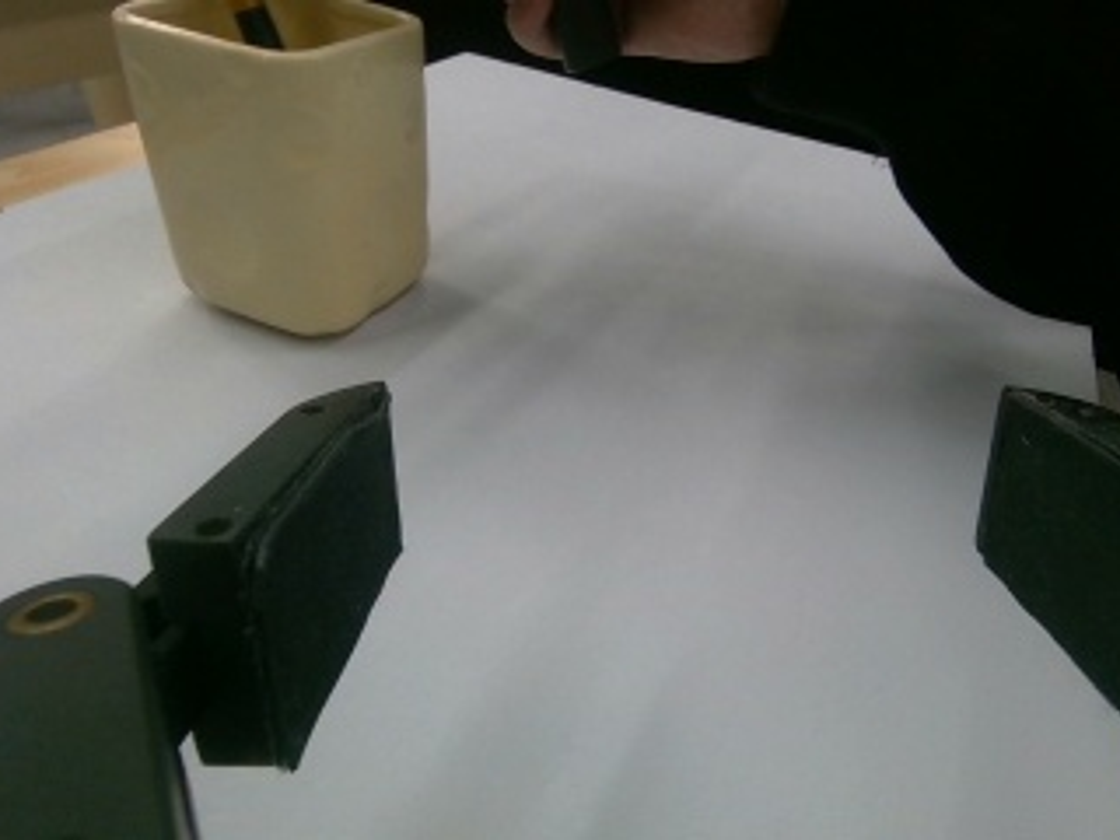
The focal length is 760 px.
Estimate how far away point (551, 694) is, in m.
0.20
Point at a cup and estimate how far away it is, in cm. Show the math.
Location: (285, 131)
Endpoints: (152, 167), (425, 167)
Span in pixels = 425 - 152 = 273 px
Real span ≈ 9.7 cm
Distance = focal length × real span / span in pixels = 760 × 9.7 / 273 = 27.0 cm
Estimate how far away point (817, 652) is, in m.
0.22
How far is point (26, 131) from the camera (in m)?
1.93
